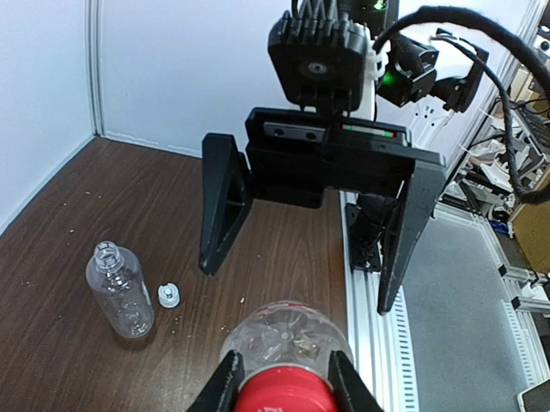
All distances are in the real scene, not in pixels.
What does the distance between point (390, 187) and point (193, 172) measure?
0.580 m

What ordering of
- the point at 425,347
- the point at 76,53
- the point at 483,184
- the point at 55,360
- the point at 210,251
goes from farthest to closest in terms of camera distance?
the point at 483,184, the point at 76,53, the point at 425,347, the point at 55,360, the point at 210,251

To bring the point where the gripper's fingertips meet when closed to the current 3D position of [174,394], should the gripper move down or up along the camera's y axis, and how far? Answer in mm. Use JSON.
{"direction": "down", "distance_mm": 192}

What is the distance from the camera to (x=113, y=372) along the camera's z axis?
315 millimetres

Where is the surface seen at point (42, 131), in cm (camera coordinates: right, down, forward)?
(-56.4, -19.3, 49.9)

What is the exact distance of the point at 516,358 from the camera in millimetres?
457

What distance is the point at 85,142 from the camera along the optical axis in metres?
0.667

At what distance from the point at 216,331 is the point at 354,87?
40.2cm

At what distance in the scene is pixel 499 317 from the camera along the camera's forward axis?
540mm

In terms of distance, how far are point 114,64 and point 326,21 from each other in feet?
2.587

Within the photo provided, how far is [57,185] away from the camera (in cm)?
52.4

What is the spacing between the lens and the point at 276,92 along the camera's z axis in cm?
64.7

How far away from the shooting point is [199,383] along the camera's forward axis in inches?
13.51

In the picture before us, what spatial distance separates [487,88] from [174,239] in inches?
31.17

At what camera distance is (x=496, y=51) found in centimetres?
48.1

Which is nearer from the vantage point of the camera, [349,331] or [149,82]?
[349,331]

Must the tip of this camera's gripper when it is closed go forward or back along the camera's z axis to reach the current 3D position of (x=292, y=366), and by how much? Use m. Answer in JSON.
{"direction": "back", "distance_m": 0.018}

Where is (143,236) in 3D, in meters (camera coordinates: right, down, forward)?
(-0.262, 0.042, 0.500)

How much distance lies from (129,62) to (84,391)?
2.410 feet

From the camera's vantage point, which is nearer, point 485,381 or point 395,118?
point 485,381

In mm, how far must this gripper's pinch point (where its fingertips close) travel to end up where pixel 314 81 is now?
106

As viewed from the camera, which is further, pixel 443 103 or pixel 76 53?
pixel 76 53

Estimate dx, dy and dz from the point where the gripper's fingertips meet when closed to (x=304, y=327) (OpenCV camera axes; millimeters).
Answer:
(8, -5, 22)

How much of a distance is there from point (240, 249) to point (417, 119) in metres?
0.394

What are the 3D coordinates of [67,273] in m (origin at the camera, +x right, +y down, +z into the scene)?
(-0.370, 0.102, 0.396)

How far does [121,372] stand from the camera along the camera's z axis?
319 mm

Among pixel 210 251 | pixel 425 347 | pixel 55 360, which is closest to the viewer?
pixel 210 251
